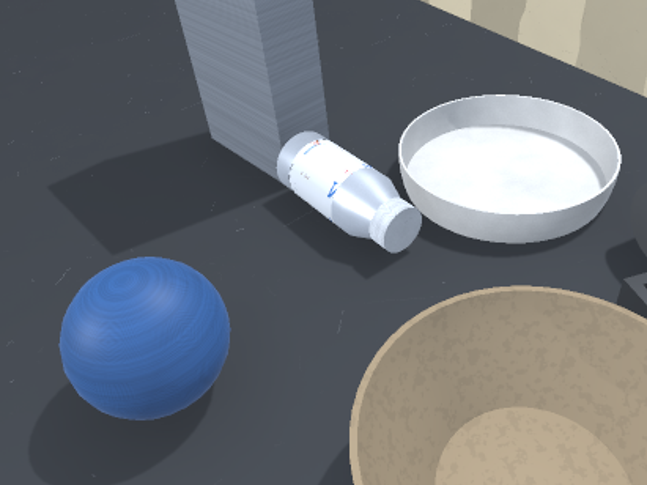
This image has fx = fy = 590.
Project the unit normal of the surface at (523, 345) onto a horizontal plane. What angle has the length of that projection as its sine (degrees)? 58
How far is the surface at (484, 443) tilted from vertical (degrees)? 90
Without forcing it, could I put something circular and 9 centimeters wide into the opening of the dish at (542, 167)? yes
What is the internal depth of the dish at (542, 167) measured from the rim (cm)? 2
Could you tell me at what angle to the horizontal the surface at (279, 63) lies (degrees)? 90
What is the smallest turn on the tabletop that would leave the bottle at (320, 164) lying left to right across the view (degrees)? 54
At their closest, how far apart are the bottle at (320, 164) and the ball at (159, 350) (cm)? 9
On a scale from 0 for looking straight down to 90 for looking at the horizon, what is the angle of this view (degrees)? 49
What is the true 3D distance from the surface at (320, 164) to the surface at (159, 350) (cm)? 16
